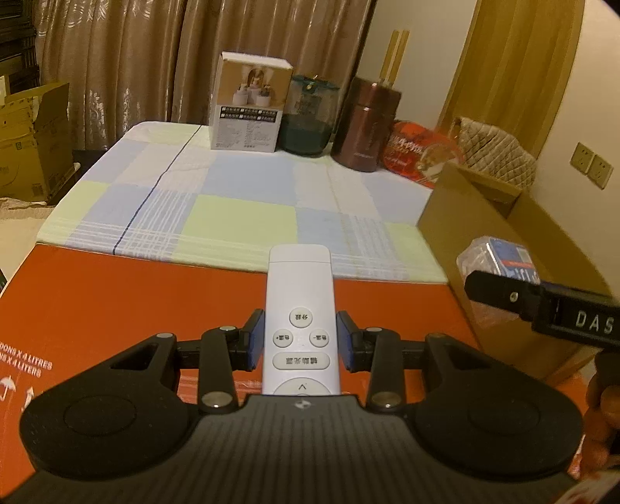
(1) Give me the depth of the white remote control at (300, 310). Tell me briefly.
Solution: 0.15 m or so.
(2) Range to pixel (453, 258)? Tell me briefly.
Solution: Maybe 0.37 m.
(3) Range to the white product box at (250, 107)? Answer in a sentence.
Solution: It's 0.49 m away.
(4) Can you tell me which is farther away, the checked tablecloth at (233, 202) or the red food pack at (421, 155)? Answer in a sentence.
Solution: I think the red food pack.
(5) Is the open cardboard box at (465, 217) less than 0.6 m from the camera? (Y/N)
Solution: Y.
(6) Which one is closer to the lens, the brown metal canister at (366, 124) or pixel (391, 26), in this image? Tell me briefly.
Solution: Going with the brown metal canister at (366, 124).
(7) Report the depth value at pixel (73, 331). Answer in a sentence.
Solution: It's roughly 0.20 m from the lens.
(8) Pixel (180, 204) or pixel (428, 327), which one's closer? Tell me briefly.
Solution: Should be pixel (428, 327).
